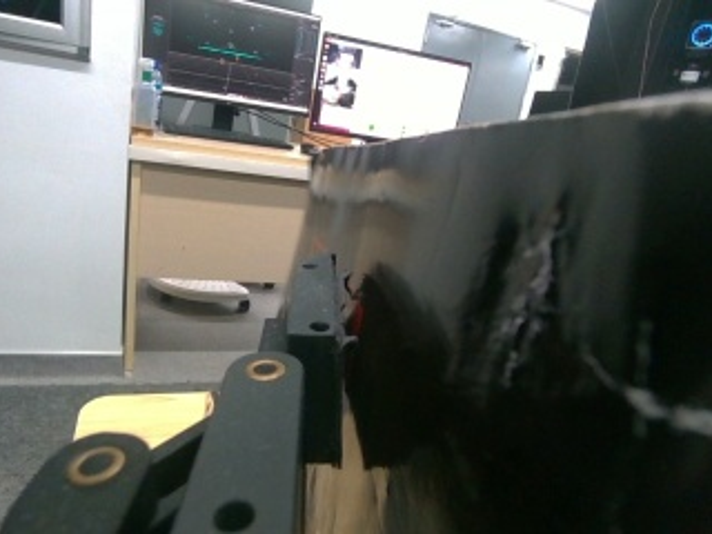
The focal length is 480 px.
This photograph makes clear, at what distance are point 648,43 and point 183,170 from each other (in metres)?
1.36

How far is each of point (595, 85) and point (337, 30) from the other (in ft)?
2.95

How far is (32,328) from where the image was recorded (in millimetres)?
1323

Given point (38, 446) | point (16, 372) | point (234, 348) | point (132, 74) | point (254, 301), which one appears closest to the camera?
point (38, 446)

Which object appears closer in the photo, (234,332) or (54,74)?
(54,74)

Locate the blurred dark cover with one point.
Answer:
(570,312)

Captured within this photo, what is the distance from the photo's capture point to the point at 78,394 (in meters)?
1.32

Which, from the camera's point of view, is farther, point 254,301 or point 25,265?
point 254,301

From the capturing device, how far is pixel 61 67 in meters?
1.15

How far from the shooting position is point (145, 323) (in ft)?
5.81

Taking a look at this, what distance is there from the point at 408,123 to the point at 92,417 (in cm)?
168.6

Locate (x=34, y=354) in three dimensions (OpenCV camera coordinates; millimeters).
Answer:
(-937, 256, 1334)

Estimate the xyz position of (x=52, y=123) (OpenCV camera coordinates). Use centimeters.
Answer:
(-78.2, -37.0, 118.1)

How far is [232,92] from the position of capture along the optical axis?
1.69 m

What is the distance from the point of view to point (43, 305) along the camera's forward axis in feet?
4.31

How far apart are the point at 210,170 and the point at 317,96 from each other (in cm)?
58.7

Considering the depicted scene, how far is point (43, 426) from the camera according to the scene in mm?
1177

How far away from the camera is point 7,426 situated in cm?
115.1
